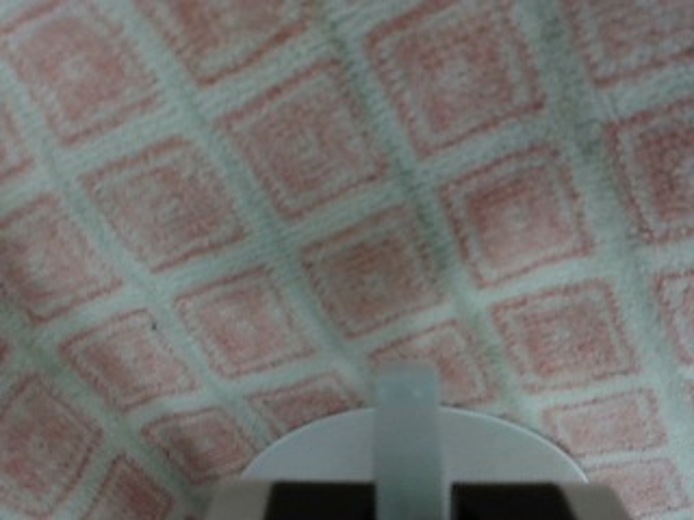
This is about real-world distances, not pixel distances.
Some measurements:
The Euclidean distance from the spot at pixel [662, 31] to the spot at pixel [630, 479] measures 8.3 centimetres.
Looking through the camera, the spot at pixel [662, 31] is about 7.6 centimetres away.
In the depth comparison of the spot at pixel [428, 219] and the spot at pixel [317, 423], the closer one is the spot at pixel [428, 219].
The scene depth at the spot at pixel [541, 332] is 10.1 centimetres.
